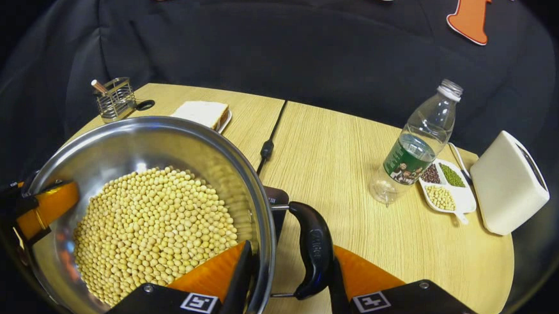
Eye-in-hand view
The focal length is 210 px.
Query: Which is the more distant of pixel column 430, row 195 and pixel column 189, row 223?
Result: pixel column 430, row 195
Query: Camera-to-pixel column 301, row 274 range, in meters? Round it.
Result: 0.20
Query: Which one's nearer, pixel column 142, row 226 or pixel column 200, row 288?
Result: pixel column 200, row 288
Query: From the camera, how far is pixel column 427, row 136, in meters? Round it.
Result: 0.19
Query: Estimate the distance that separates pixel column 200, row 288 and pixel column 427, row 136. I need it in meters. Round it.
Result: 0.26
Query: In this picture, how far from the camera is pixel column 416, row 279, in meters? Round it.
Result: 0.18
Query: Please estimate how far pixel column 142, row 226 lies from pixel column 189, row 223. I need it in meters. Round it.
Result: 0.06
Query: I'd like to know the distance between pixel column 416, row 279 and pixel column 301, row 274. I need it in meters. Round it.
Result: 0.17
